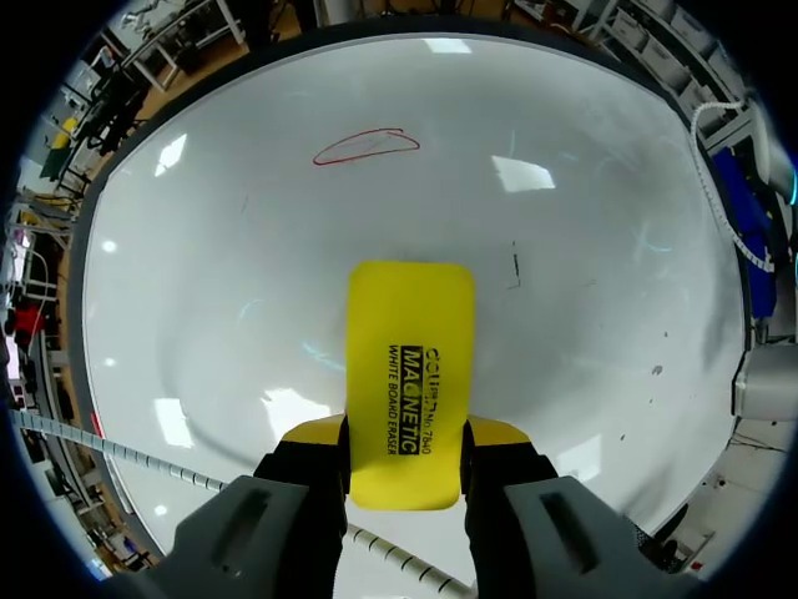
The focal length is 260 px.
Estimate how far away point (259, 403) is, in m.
0.122
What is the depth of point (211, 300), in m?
0.127
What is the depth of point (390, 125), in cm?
13.6
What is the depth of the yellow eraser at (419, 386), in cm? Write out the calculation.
True size: about 4.4 cm
Edges: (346, 384), (468, 388)
Size in pixels = sqrt((468 - 346)^2 + (388 - 384)^2) = 122 px
Distance = focal length * true size / size in pixels = 260 * 4.4 / 122 = 9.4 cm
